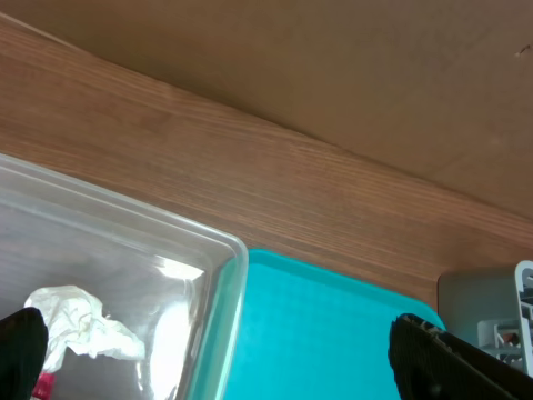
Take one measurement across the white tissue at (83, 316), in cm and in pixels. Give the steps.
Real size ≈ 5.9 cm
Edges: (79, 288), (89, 355)
Size in pixels = sqrt((89 - 79)^2 + (355 - 288)^2) = 68 px
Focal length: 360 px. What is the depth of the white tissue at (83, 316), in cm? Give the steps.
Depth = focal length * real size / size in pixels = 360 * 5.9 / 68 = 31.2 cm
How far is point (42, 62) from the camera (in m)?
0.457
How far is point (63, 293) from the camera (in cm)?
32.3
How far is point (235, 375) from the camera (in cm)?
37.7
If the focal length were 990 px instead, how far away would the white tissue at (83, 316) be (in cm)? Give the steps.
Depth = focal length * real size / size in pixels = 990 * 5.9 / 68 = 85.9 cm
